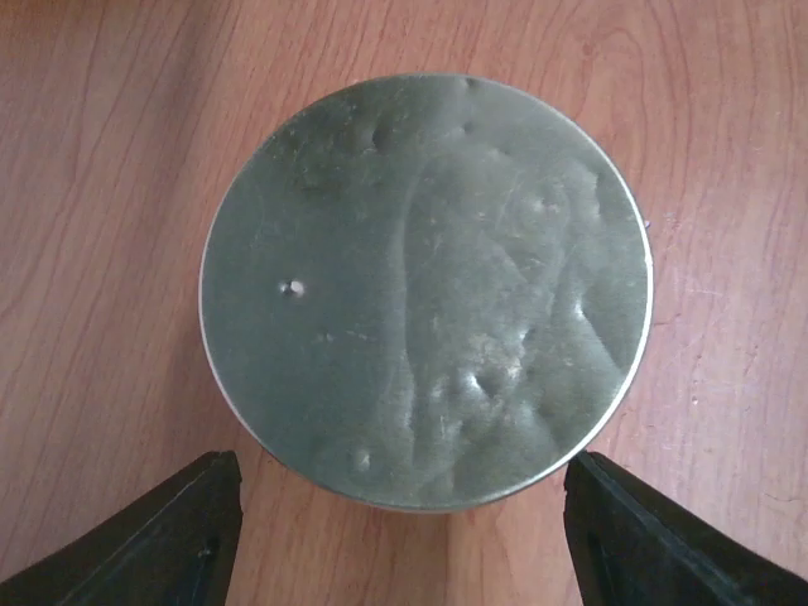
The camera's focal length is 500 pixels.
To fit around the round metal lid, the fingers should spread 8.0cm.
